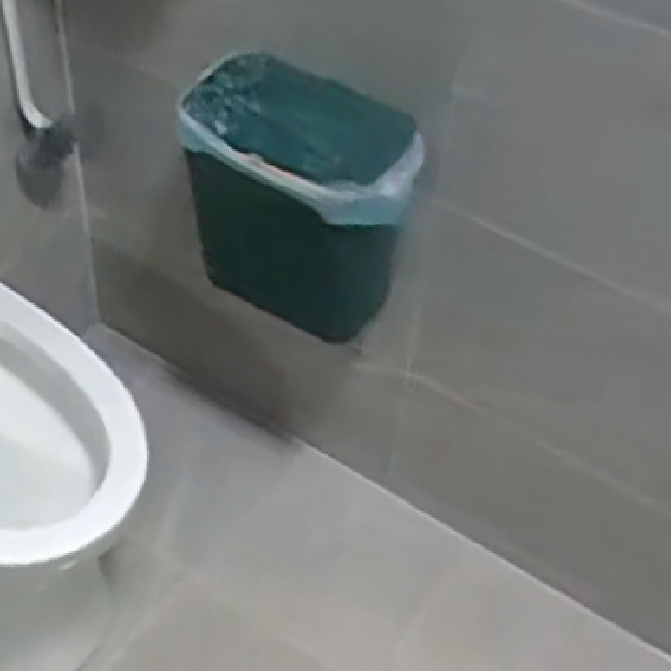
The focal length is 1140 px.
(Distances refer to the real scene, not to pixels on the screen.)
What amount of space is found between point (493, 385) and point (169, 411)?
21.33 inches

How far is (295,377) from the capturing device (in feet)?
6.02

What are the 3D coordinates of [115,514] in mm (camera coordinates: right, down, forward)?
(-255, 207, 1304)

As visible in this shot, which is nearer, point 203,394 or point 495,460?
point 495,460

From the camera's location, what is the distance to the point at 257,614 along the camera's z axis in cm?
168.1

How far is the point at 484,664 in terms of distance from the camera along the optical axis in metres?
1.70

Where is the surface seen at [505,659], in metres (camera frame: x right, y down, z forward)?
(0.252, 0.481, 1.699)

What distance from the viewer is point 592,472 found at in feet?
5.04

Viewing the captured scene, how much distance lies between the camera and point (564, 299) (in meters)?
1.42

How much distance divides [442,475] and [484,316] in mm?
336

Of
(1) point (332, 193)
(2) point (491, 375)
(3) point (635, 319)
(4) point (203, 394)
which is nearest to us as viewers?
(1) point (332, 193)

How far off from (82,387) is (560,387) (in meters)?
0.63

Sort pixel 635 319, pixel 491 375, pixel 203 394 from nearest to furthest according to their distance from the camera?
pixel 635 319, pixel 491 375, pixel 203 394

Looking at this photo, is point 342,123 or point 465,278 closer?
point 342,123

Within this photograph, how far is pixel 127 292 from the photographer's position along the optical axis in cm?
190.7

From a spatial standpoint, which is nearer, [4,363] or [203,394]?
[4,363]

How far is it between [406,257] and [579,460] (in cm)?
36.4

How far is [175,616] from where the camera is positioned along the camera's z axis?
1.64 m

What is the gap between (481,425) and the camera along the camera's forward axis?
1649 millimetres

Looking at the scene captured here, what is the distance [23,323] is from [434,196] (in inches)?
21.02

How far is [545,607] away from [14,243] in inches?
37.72

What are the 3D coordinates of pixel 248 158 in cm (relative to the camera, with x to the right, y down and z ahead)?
(-9.6, -19.5, 125.6)

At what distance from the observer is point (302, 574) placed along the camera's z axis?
173.7cm
